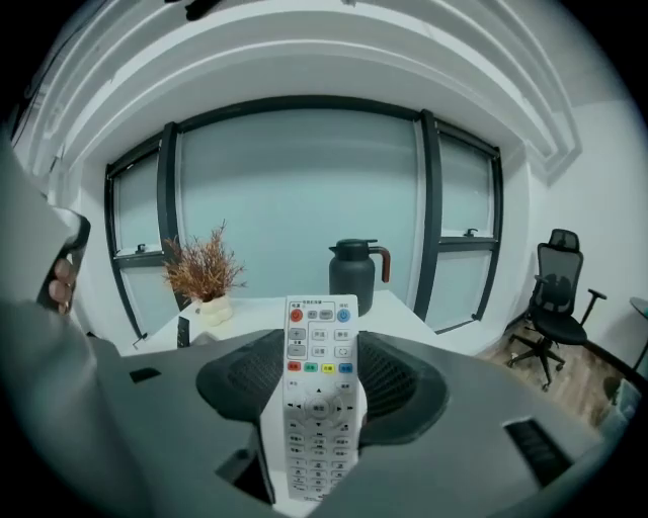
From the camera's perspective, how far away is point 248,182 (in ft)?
2.545

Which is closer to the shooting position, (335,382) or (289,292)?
(335,382)

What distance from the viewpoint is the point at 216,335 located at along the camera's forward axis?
33.8cm

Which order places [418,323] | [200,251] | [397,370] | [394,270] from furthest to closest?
[394,270] → [200,251] → [418,323] → [397,370]

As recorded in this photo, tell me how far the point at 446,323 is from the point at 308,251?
1411 mm

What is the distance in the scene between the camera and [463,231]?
3.081 feet

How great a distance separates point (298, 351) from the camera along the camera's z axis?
0.300 ft

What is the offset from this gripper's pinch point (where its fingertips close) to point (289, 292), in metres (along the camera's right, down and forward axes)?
(-0.205, 0.168, 0.835)

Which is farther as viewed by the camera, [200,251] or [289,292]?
[289,292]

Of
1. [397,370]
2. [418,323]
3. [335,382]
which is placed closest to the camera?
[397,370]

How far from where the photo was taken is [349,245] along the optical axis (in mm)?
400

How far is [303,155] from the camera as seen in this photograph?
765mm

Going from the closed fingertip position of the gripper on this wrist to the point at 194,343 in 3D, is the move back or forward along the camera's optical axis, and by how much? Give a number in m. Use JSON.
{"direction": "forward", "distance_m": 0.110}

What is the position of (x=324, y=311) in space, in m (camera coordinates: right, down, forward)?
(0.001, 0.036, 0.100)

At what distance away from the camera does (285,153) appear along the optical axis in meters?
0.754

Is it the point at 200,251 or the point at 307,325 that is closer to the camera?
the point at 307,325

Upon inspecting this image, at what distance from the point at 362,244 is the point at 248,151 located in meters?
0.861

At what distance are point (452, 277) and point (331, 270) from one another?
3.863 feet

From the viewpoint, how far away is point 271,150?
0.744 m

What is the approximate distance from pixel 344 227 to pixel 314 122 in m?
0.652

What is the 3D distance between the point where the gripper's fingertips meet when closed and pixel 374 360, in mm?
49

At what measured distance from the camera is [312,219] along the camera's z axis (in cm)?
85.1

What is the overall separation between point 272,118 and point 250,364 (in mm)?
1112

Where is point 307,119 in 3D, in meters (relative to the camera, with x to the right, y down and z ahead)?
(-0.090, -0.809, 0.713)

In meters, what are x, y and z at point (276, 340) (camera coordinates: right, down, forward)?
(-0.028, 0.051, 0.086)

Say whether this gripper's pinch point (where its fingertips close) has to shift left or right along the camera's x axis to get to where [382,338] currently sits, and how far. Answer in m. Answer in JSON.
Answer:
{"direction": "right", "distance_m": 0.042}

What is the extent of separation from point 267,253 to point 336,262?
58.0cm
